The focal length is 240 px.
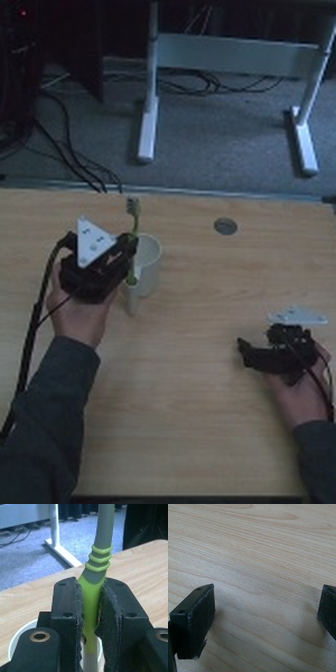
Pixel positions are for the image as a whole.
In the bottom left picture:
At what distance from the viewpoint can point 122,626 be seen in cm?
7.9

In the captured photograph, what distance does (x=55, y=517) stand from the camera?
1.701m

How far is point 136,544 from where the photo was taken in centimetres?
160.6

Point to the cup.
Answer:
(15, 640)

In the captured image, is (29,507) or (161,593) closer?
(161,593)

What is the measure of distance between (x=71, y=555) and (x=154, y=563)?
48.69 inches

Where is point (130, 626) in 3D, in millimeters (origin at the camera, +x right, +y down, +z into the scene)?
(15, 12, 79)

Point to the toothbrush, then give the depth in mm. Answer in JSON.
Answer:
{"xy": [98, 563], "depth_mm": 98}

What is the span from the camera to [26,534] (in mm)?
2074

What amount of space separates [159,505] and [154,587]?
1119mm

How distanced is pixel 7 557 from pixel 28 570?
266 mm

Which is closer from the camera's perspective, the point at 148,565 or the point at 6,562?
the point at 148,565

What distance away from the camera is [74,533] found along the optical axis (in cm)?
210.0

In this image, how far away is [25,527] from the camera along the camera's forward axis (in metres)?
2.201

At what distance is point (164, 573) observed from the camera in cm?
47.4

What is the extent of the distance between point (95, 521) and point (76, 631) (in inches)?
93.25

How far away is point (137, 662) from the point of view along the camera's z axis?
8.2cm

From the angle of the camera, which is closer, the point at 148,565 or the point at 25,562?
the point at 148,565

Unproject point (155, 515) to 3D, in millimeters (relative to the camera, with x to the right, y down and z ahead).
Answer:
(408, -417, 1442)
